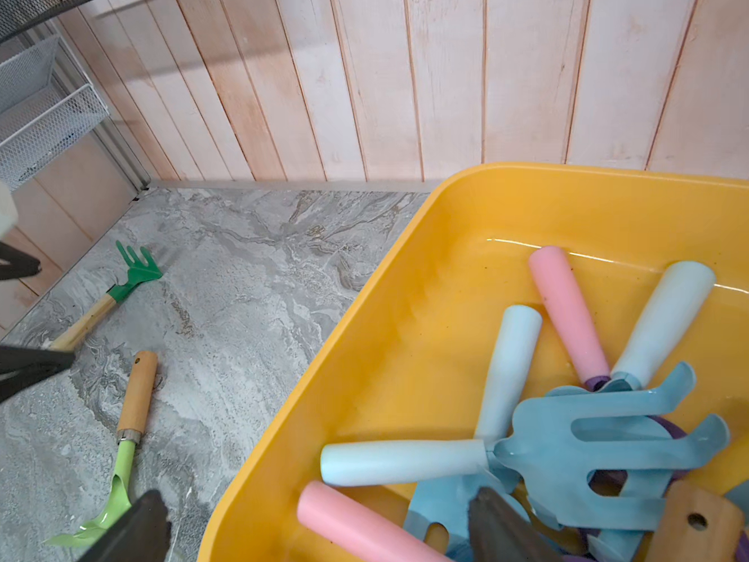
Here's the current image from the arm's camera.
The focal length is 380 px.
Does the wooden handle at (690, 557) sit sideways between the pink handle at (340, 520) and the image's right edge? yes
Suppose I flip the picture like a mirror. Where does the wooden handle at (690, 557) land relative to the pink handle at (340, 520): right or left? left
